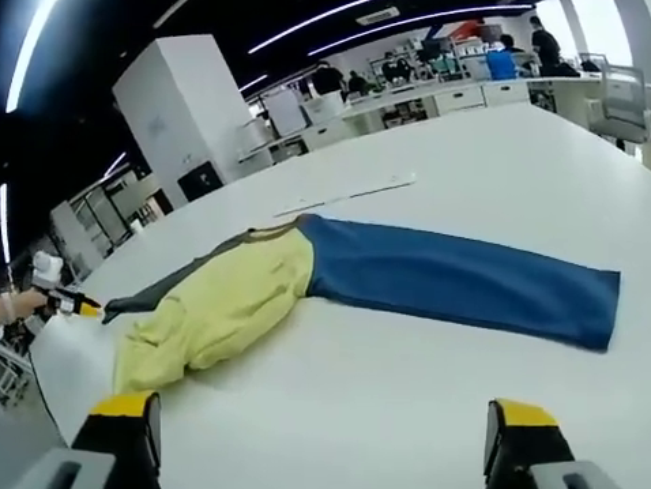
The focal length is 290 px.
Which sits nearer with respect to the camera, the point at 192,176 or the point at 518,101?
the point at 518,101

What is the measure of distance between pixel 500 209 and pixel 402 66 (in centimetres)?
561.8

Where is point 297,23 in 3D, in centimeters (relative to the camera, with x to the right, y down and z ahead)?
(-44.7, -381.8, 387.3)

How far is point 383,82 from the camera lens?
485.9 centimetres

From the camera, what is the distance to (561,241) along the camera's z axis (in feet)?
0.698

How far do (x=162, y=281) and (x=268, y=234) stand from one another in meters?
0.283

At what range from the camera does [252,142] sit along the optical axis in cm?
254.3

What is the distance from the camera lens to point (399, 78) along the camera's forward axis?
4.701m

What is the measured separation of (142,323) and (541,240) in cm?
53.2

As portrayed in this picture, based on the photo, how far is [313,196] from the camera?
1.963 ft

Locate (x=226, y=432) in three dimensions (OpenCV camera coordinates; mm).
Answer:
(-80, 151, 187)

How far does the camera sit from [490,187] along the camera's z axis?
0.352 meters

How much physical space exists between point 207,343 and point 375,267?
0.607 feet

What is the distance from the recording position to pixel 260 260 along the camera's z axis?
1.356 feet

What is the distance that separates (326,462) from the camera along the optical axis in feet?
0.473

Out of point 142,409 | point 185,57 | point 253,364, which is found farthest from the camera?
point 185,57

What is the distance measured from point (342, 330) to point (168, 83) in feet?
10.109

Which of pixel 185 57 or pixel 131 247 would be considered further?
pixel 185 57

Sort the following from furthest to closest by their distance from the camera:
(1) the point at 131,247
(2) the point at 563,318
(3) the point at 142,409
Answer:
(1) the point at 131,247 → (2) the point at 563,318 → (3) the point at 142,409

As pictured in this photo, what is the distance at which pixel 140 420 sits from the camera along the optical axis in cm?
6.8

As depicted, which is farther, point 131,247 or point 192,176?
point 192,176

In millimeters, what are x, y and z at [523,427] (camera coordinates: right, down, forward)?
(65, 57, 63)

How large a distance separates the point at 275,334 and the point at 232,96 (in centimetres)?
339.5
